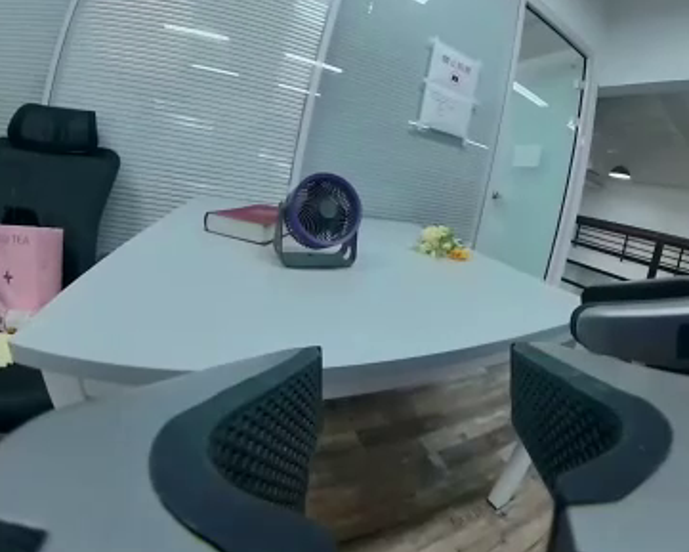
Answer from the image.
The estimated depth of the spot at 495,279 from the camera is 0.685 m.
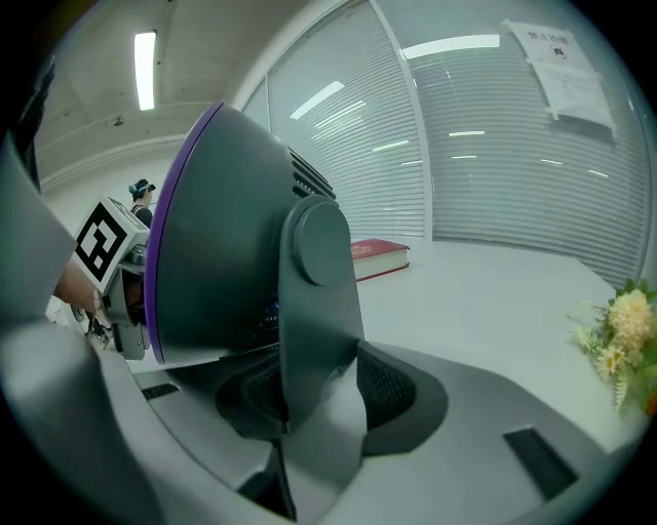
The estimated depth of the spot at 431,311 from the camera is 0.193 m.
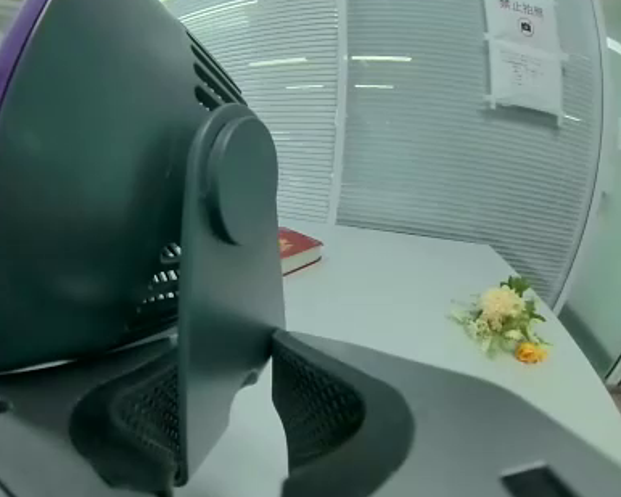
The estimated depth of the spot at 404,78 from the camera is 0.748 m.
